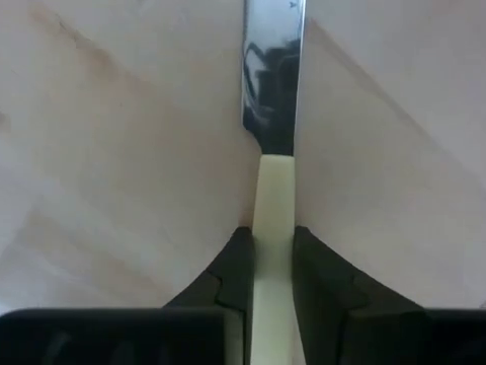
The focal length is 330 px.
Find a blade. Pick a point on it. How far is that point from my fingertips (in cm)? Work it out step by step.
Where the fingertips would meet: pixel (271, 240), depth ~ 10.9 cm
Blade: pixel (270, 70), depth ~ 8.3 cm
Ahead = object depth - fingertip depth = 8.3 - 10.9 = -2.6 cm
Right of the fingertips ~ -0.3 cm
Down from the fingertips ~ -4.7 cm
Distance = sqrt(ahead**2 + right**2 + down**2) = sqrt((-2.6)**2 + (-0.3)**2 + (-4.7)**2) = 5.4 cm
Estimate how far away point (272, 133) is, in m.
0.088
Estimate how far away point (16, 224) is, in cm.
9.6
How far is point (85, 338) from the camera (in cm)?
3.6
